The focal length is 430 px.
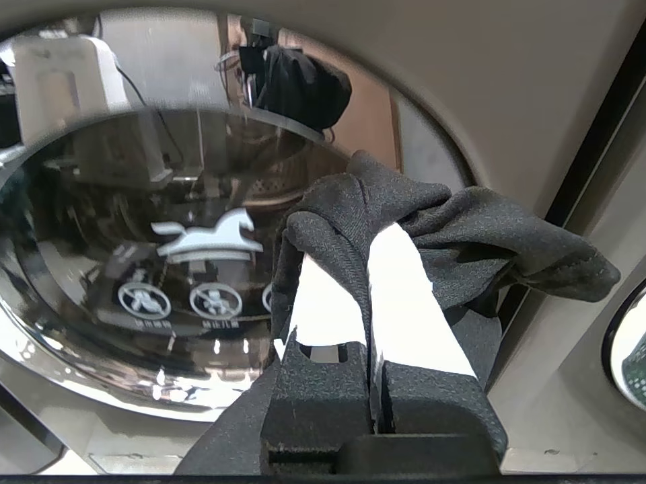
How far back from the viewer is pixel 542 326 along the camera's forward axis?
0.529m

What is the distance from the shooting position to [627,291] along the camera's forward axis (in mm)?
445

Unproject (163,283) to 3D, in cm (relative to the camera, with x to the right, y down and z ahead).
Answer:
(-16.0, 4.1, 43.6)

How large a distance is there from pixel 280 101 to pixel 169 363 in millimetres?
382

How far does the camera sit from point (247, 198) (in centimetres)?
37.3

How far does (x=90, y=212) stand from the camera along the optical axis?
373mm

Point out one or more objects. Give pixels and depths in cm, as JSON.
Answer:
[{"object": "door", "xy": [88, 282], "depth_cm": 43.5}]

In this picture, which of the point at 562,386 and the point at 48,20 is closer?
the point at 48,20

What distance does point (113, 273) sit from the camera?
1.399 feet

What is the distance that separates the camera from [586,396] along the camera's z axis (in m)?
0.609

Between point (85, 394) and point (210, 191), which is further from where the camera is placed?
point (85, 394)

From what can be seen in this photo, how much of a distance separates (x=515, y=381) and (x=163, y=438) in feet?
1.761

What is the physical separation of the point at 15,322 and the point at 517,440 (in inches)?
29.36

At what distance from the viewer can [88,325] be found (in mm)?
483

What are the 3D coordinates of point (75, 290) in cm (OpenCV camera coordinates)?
(-25.2, 5.0, 44.2)

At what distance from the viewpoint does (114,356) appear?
0.528 meters

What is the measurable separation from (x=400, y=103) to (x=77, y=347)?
17.49 inches
